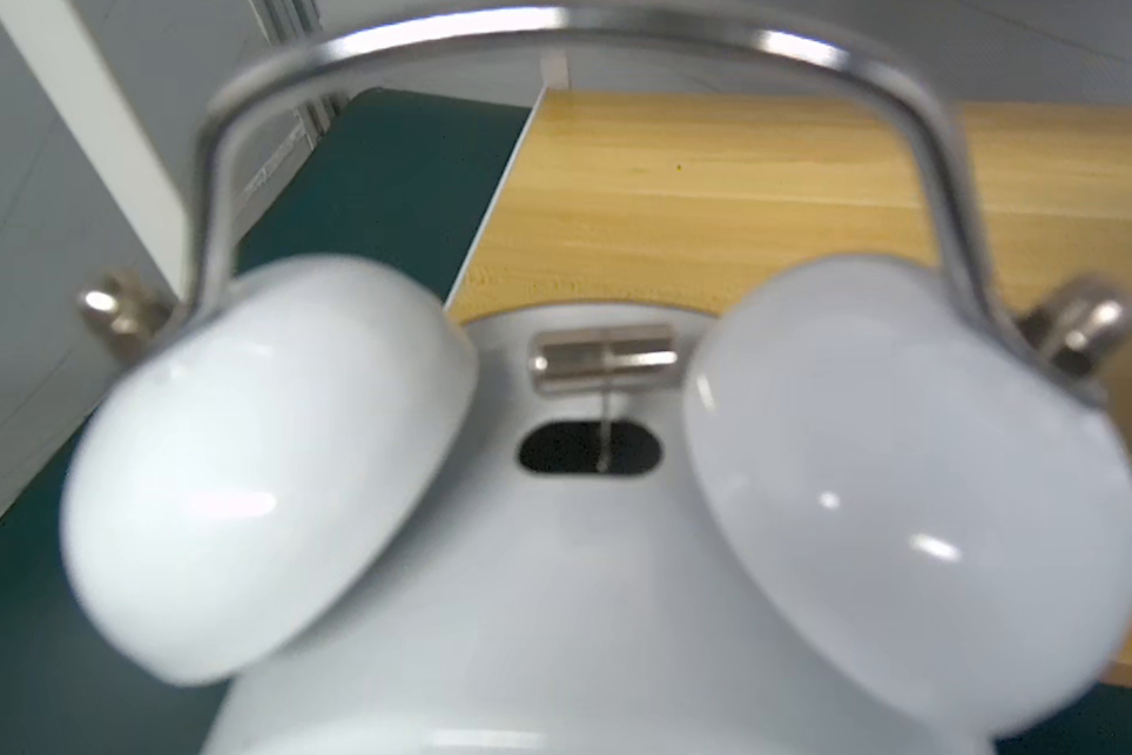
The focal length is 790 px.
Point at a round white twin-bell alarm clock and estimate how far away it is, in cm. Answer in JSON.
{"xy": [627, 695], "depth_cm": 5.8}
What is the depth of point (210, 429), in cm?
6.3
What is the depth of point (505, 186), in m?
0.290
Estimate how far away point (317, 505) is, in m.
0.062
